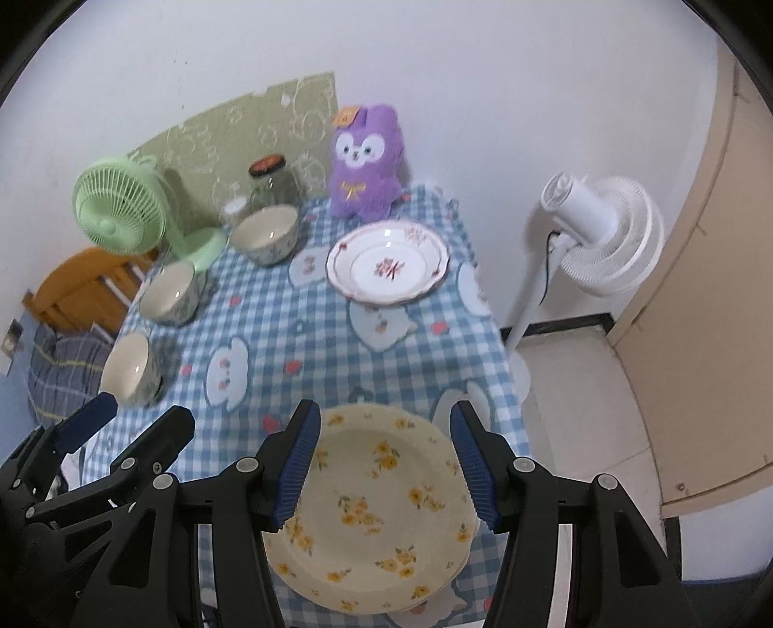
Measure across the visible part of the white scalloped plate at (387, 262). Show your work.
True span ≈ 17.6 cm
Edge pixels: (327, 274), (448, 250)
Span in the image = √((448 − 327)² + (274 − 250)²) = 123 px
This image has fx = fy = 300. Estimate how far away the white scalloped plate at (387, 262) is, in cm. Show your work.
Distance from the camera = focal length × true span / span in the image = 300 × 17.6 / 123 = 42.9 cm
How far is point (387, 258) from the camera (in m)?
0.454
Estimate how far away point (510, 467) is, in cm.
7.3
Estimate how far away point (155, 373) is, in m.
0.332
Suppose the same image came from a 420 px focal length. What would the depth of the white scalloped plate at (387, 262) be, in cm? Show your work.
Distance from the camera = focal length × true span / span in the image = 420 × 17.6 / 123 = 60.1 cm
